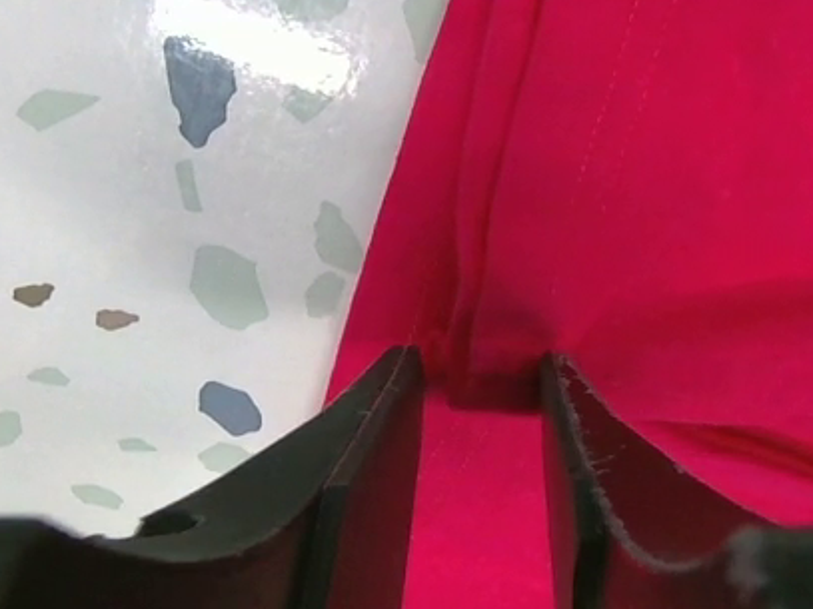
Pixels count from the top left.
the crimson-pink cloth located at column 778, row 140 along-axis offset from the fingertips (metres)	0.026
